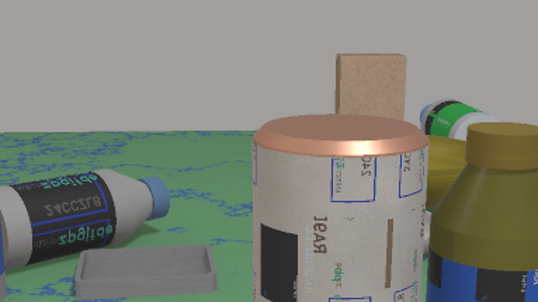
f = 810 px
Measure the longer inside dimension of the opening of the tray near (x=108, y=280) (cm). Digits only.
7.5
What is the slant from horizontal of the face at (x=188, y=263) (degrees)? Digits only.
2
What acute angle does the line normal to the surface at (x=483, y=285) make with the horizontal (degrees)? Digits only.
0
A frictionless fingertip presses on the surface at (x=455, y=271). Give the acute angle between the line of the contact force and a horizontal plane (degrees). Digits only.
0
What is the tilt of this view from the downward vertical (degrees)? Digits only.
78
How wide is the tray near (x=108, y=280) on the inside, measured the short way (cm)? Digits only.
5.2
